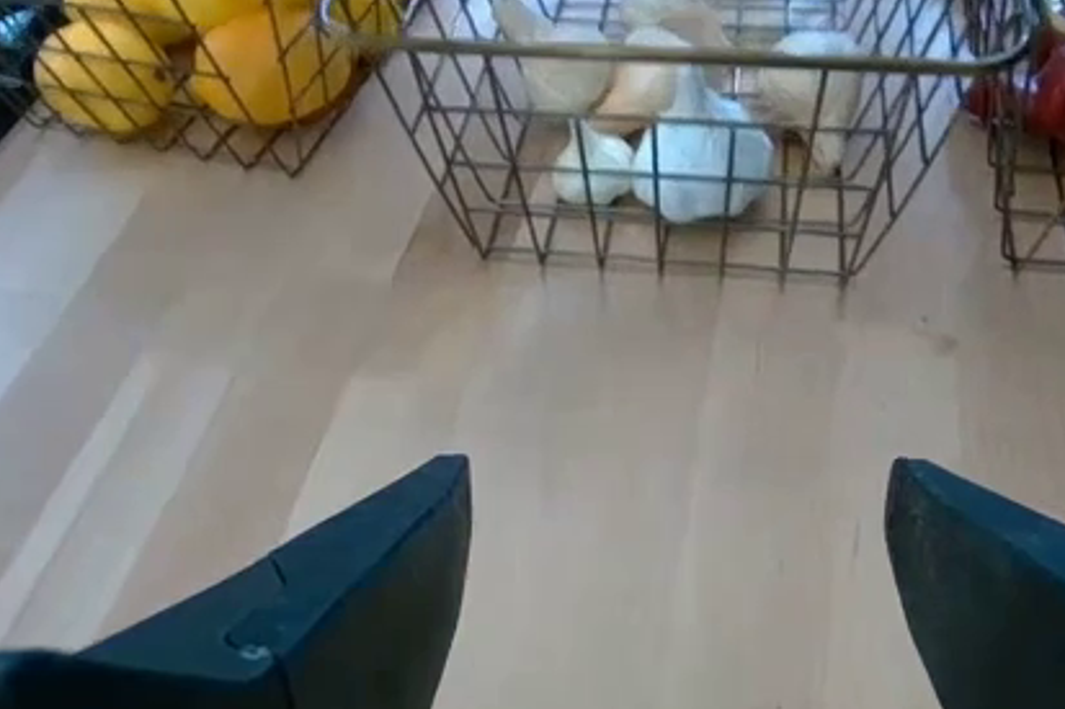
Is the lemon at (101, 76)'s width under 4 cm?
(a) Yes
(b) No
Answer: b
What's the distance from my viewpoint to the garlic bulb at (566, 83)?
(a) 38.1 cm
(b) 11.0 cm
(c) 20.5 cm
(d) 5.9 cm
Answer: a
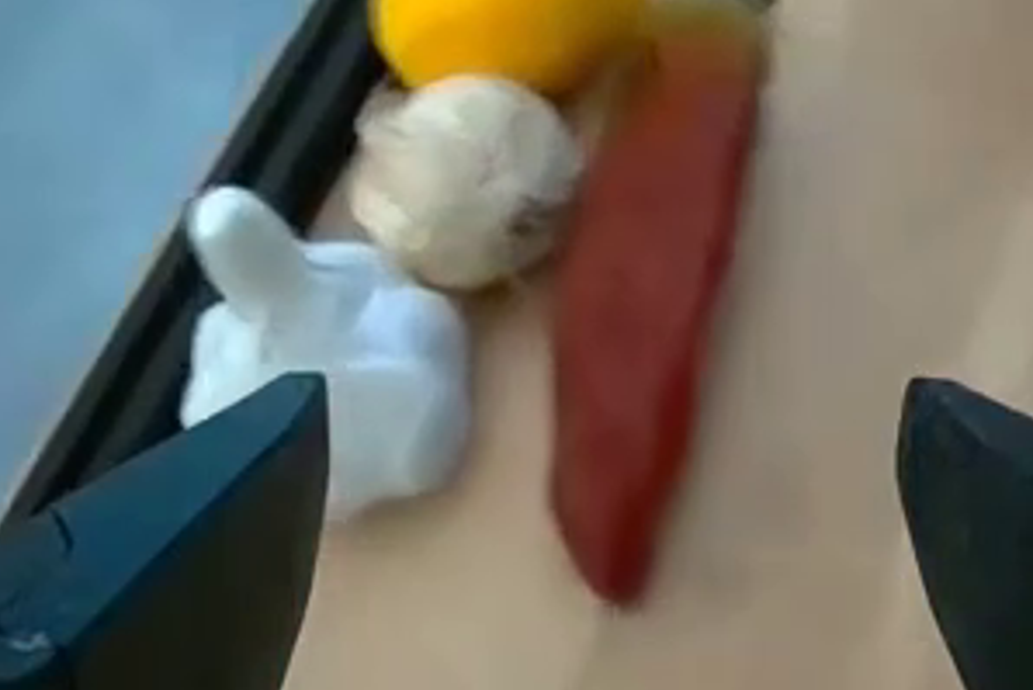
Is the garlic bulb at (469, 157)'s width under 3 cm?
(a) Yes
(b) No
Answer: b
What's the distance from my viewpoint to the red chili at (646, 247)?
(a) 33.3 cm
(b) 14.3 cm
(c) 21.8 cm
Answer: c
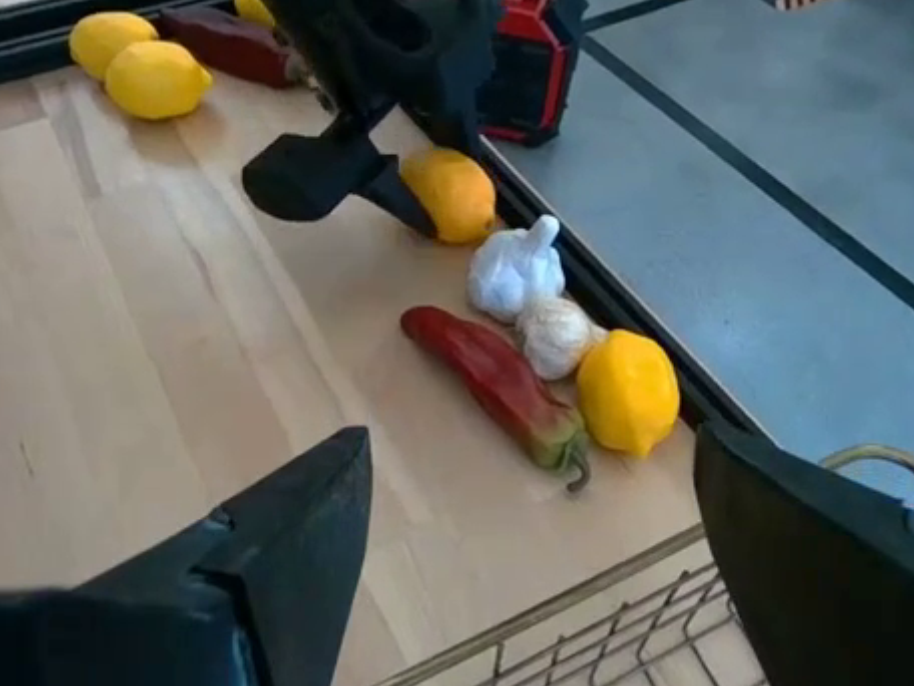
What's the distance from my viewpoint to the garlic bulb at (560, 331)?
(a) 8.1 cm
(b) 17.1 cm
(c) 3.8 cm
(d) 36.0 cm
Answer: d
